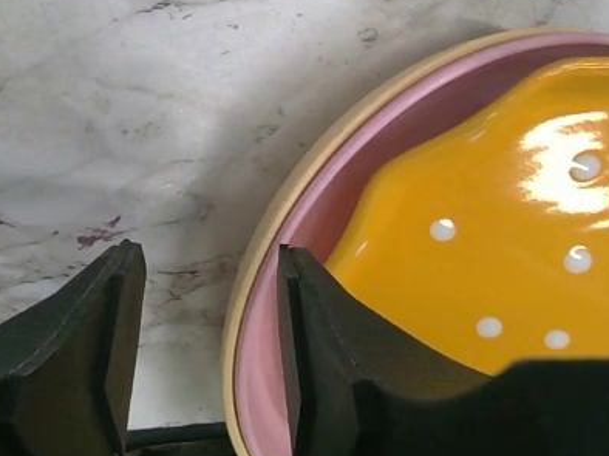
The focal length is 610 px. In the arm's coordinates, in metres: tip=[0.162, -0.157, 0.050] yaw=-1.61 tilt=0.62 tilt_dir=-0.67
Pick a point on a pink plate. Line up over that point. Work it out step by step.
Pink plate: pixel (445, 98)
Where the gripper would land: (161, 199)
Error right in the picture ≈ 0.075 m
Error up in the picture ≈ 0.031 m
Picture right, in the arm's axes = (cos(yaw), sin(yaw)) = (cos(-1.61), sin(-1.61)) = (-0.039, -0.999)
Picture up, in the arm's axes = (-sin(yaw), cos(yaw)) = (0.999, -0.039)
Move = error right × picture right + error up × picture up = 0.075 × (-0.039, -0.999) + 0.031 × (0.999, -0.039) = (0.028, -0.076) m
Target = tip + move = (0.162, -0.157) + (0.028, -0.076) = (0.190, -0.233) m
Length of the move = √(0.028² + (-0.076)²) = 0.081 m
Lined up to begin with (within 0.02 m)? 0.081 ≥ 0.02, so no
